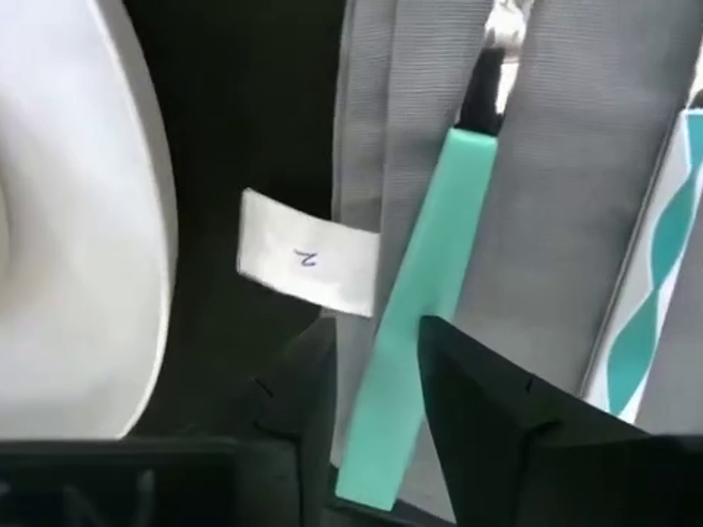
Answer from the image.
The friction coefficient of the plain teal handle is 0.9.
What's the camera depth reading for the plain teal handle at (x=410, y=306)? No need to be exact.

12 cm.

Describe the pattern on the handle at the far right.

Wavy teal and white shapes

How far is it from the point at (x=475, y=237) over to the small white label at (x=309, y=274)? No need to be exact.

4 cm.

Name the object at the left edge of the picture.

It is a white, rounded dish, only partly in view.

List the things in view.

White dish, grey cloth, white label, two utensils, black gripper fingers

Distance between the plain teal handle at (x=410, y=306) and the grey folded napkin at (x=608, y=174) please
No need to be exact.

5 cm.

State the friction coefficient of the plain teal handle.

The friction coefficient of the plain teal handle is 0.9.

